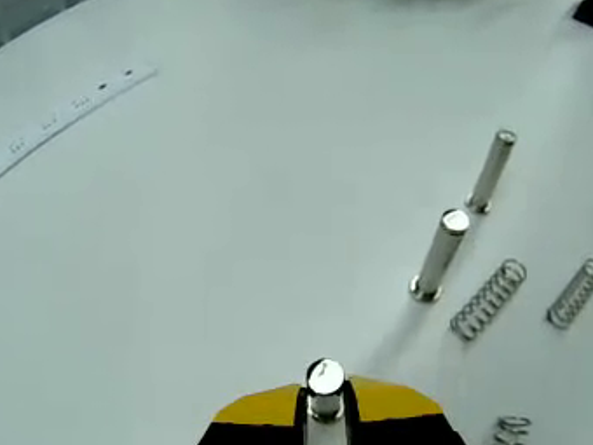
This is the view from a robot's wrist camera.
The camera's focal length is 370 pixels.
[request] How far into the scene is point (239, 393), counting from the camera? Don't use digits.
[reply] Sixteen centimetres.
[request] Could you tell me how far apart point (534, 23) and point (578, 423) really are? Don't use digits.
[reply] Sixty centimetres.
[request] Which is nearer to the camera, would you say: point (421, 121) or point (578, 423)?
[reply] Point (578, 423).
